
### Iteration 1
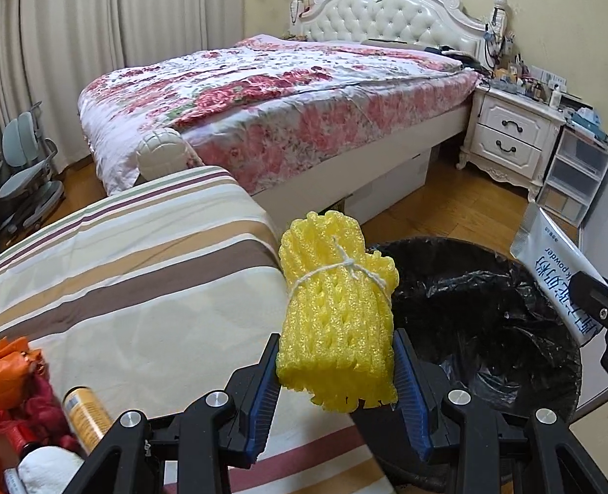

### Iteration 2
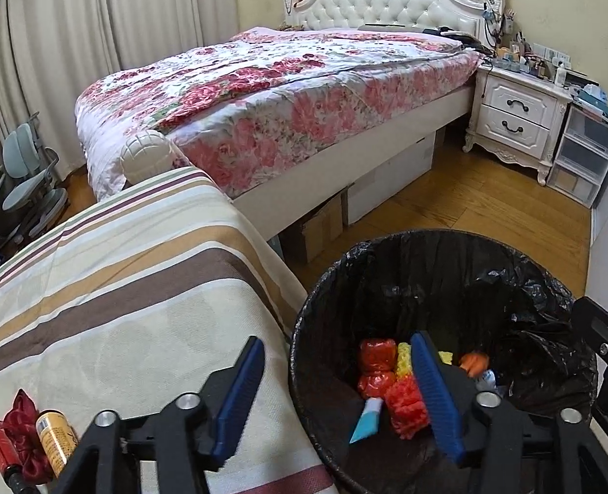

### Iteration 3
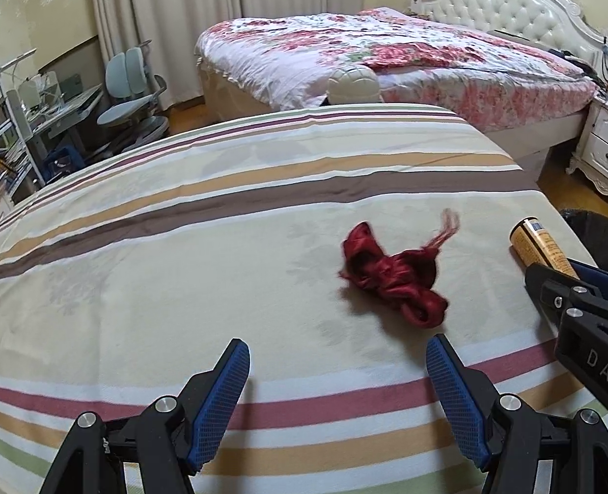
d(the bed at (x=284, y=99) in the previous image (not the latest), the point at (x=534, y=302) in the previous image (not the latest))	0.603 meters.
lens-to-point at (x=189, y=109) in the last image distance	2.351 meters.
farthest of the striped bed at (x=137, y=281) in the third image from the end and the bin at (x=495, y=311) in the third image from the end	The bin.
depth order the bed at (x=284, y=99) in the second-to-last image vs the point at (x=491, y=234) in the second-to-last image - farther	The point at (x=491, y=234) in the second-to-last image.
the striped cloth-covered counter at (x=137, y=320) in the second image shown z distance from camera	0.167 meters.
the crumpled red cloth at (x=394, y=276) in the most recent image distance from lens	0.127 meters.
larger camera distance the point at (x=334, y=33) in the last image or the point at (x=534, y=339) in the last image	The point at (x=334, y=33) in the last image.
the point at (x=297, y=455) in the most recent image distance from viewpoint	0.096 meters.
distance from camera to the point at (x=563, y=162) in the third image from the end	1.130 meters.
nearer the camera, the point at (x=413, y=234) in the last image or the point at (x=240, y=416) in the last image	The point at (x=240, y=416) in the last image.
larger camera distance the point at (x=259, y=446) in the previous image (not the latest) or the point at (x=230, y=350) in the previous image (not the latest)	The point at (x=230, y=350) in the previous image (not the latest).
